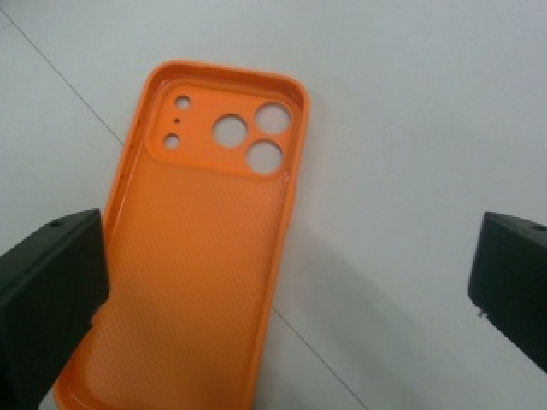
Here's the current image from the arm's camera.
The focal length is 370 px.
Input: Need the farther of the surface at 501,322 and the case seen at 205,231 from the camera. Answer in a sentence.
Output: It's the case seen at 205,231.
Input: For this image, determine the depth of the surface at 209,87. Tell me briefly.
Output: About 17.7 centimeters from the camera.
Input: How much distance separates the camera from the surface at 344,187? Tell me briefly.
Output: About 16.6 centimeters from the camera.
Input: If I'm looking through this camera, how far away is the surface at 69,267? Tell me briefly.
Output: Roughly 7.2 centimeters.
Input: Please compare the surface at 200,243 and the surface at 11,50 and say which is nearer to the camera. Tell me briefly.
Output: The surface at 200,243, it seems.
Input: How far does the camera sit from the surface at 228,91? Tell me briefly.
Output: 17.7 centimeters from the camera.
